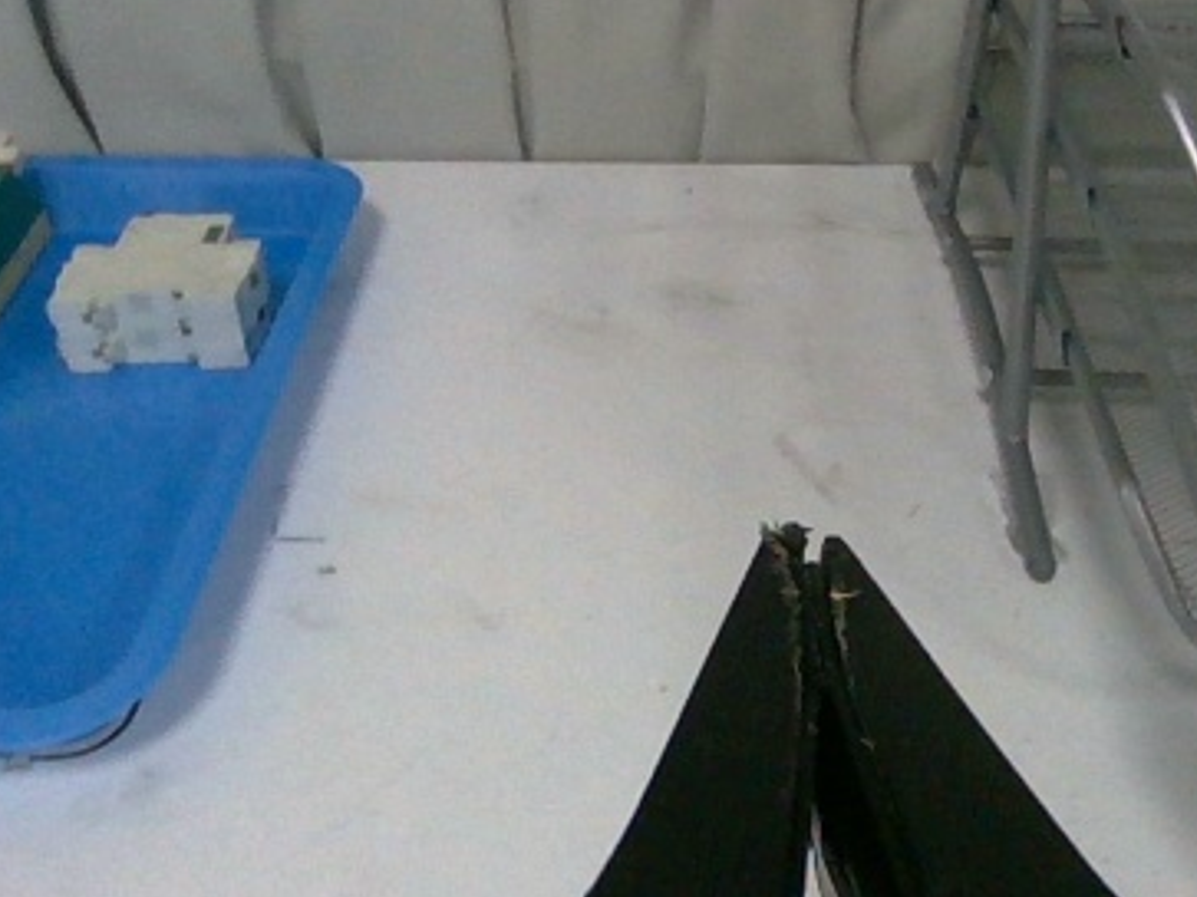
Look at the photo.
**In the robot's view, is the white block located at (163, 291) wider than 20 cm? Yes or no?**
No

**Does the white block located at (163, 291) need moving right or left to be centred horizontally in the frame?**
Right

